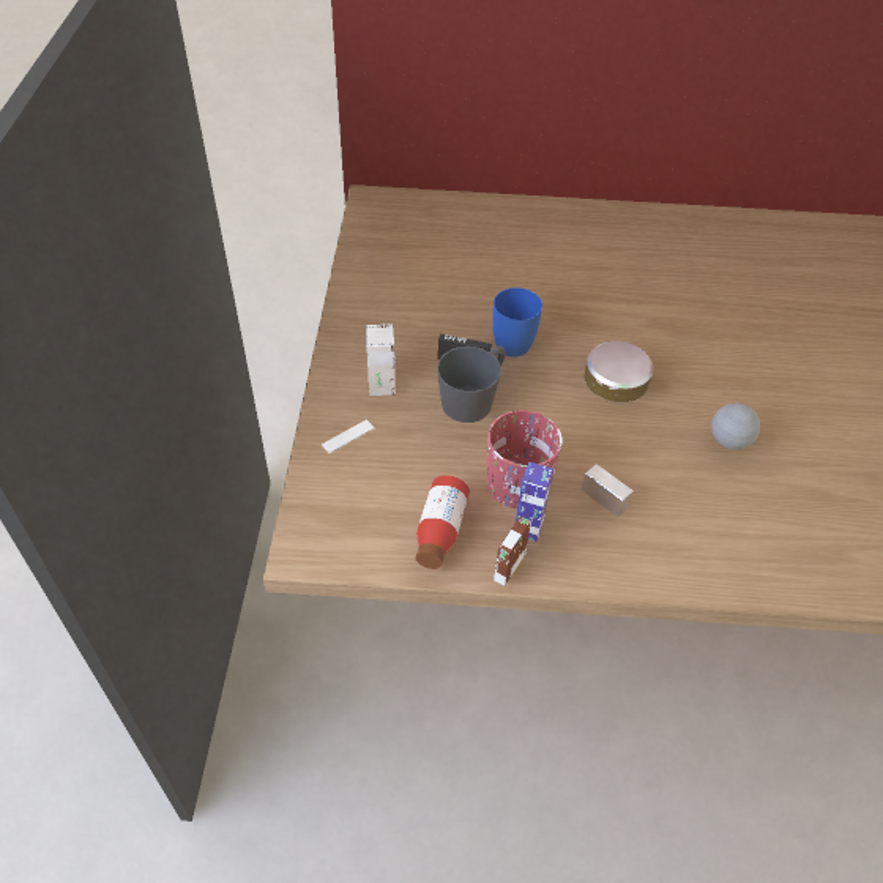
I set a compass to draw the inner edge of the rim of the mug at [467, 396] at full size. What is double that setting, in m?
0.07
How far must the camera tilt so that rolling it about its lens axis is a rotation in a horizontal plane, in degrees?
40
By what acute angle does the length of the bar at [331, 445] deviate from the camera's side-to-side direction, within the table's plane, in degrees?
38
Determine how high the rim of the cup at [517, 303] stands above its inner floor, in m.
0.07
